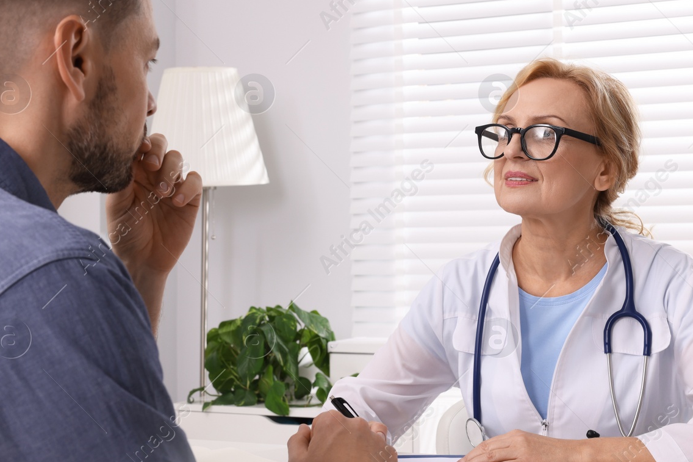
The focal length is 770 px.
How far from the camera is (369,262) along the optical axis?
311cm

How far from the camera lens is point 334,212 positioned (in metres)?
3.15

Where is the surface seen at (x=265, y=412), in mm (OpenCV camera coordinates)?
(-268, 603, 2589)

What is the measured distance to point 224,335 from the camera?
8.99 feet

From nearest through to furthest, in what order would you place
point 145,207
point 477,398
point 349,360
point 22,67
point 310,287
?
1. point 22,67
2. point 145,207
3. point 477,398
4. point 349,360
5. point 310,287

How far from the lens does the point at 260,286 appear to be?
327 centimetres

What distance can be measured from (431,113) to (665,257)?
1.49m

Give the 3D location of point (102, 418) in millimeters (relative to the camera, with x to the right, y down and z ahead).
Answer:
(-208, 160, 668)

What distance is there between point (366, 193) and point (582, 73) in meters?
1.39

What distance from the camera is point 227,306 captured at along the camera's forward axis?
3.33 metres

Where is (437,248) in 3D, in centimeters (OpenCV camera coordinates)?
(36, 7, 301)

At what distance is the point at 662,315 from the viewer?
1.58 m

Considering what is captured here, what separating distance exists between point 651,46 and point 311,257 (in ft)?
5.03

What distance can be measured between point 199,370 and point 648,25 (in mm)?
2173

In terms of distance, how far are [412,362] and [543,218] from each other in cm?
45

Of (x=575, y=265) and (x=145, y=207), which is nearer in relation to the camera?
(x=145, y=207)

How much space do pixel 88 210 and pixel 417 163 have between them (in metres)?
1.24

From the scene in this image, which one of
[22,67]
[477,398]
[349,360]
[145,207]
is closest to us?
[22,67]

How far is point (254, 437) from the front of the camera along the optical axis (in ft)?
7.70

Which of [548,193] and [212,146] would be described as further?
[212,146]

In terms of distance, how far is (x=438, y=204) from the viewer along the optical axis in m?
2.99

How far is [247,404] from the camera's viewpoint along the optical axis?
8.83 ft

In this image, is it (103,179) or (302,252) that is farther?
(302,252)
